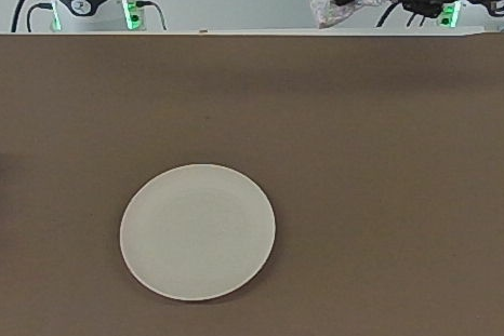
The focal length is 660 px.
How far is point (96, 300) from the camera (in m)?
0.932
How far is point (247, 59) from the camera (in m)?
1.210
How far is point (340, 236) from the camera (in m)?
1.000
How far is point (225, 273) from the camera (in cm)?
95.4
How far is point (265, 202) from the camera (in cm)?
100.8
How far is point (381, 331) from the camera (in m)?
0.917
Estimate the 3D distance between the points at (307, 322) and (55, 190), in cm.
44.6
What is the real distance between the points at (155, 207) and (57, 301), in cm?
19.2
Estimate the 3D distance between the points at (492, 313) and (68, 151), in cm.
70.2
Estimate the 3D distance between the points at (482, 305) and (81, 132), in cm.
69.0
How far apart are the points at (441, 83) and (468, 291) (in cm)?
40.1
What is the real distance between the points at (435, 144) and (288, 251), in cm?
31.9
